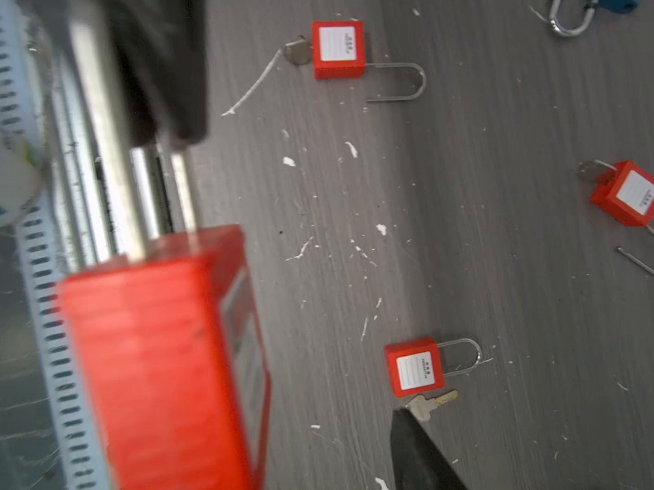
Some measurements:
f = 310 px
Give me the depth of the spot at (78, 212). About 28.4 centimeters
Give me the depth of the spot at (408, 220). About 29.7 centimeters
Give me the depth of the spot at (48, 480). About 28.4 centimeters
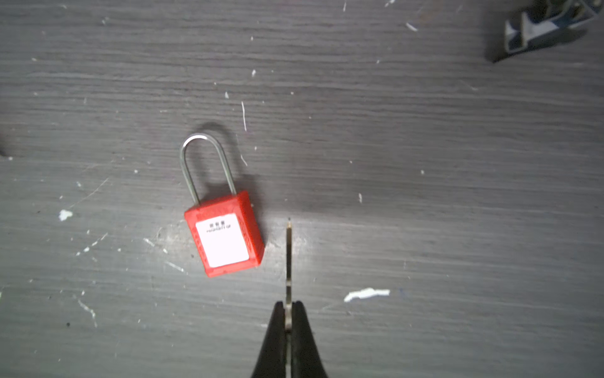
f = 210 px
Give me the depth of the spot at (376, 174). About 14.2 centimeters
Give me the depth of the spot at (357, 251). About 15.5 centimeters
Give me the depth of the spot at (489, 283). About 15.6 centimeters
